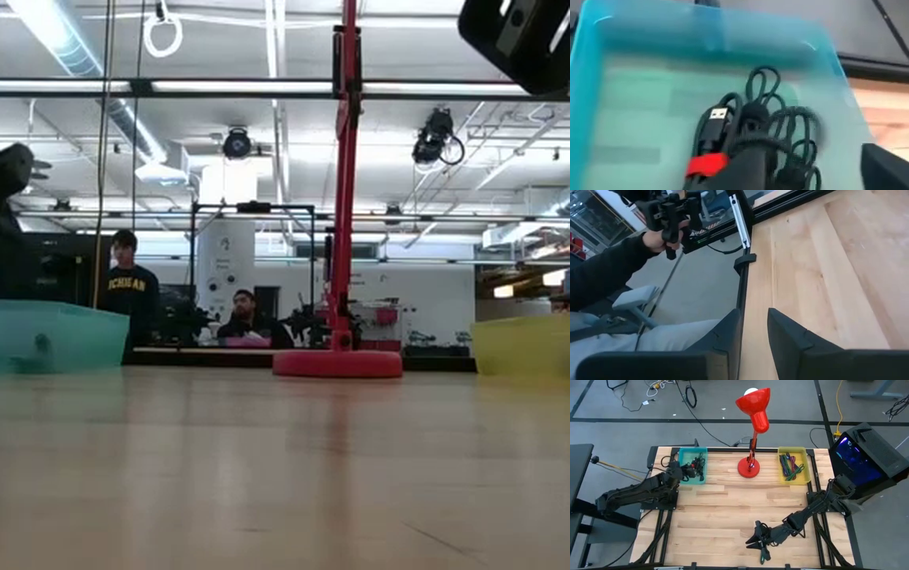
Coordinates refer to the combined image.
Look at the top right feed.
sideways move needed to align with the blue bin at 618,54? Roughly is fine. -> Best guess: 15 cm to the left.
Suppose you drive the end effector forward by 10 cm. Would you still come up short of the blue bin at 618,54? -> yes
